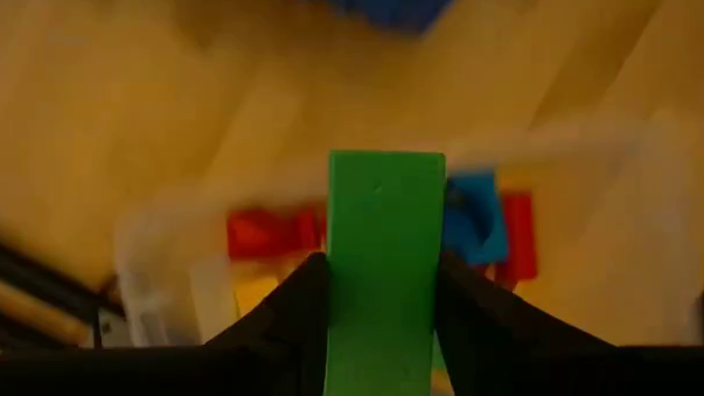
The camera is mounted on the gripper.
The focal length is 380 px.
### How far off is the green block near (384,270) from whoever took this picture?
The depth is 9.5 centimetres.

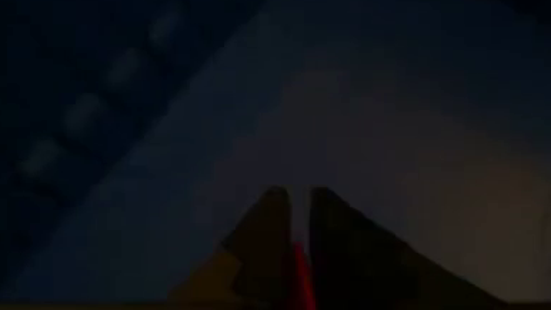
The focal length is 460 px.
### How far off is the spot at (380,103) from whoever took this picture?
The depth is 26.9 centimetres.

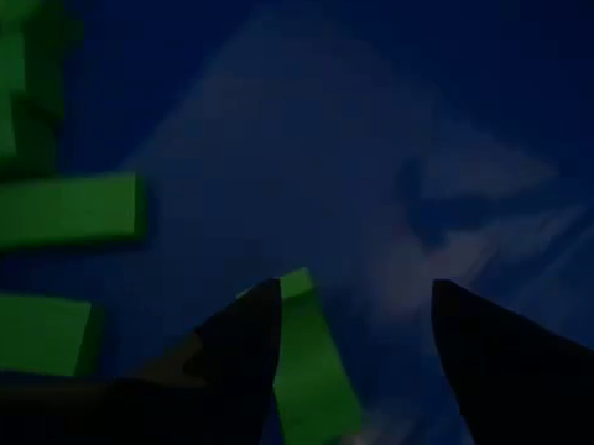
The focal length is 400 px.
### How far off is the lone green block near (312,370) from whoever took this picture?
The depth is 15.4 centimetres.

